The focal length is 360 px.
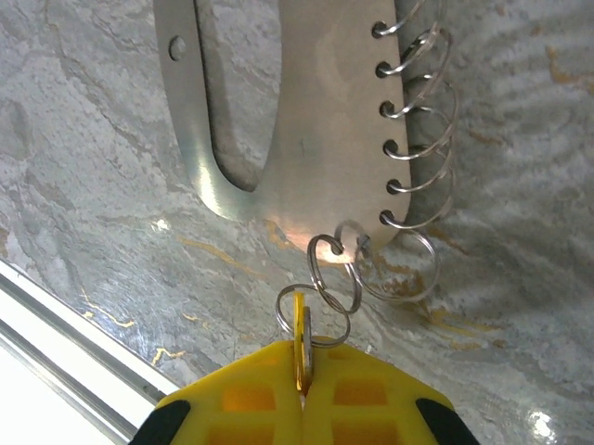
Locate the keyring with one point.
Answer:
(316,263)

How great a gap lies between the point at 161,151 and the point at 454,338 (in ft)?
0.390

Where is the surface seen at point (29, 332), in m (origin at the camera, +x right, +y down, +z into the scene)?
(-0.150, 0.061, 0.201)

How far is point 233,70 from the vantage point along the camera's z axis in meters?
0.118

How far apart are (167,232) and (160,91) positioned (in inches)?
2.09

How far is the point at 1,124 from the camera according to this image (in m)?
0.178

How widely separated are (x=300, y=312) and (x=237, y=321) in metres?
0.061

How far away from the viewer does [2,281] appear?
0.205 meters

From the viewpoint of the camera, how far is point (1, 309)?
210 mm

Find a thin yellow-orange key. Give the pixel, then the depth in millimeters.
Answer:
[298,334], 78 millimeters

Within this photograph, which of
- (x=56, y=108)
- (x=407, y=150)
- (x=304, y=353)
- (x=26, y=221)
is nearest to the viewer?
(x=304, y=353)

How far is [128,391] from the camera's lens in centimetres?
17.2

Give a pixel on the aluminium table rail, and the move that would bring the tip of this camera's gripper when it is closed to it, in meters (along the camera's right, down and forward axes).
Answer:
(56, 344), offset (-0.130, 0.030, 0.098)

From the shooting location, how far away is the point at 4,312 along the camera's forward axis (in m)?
0.209

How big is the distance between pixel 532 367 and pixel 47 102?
207 millimetres

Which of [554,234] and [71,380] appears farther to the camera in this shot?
[71,380]

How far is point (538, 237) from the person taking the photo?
90 millimetres

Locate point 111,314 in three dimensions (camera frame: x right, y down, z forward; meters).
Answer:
(-0.086, 0.042, 0.165)

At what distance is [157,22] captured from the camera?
128 mm
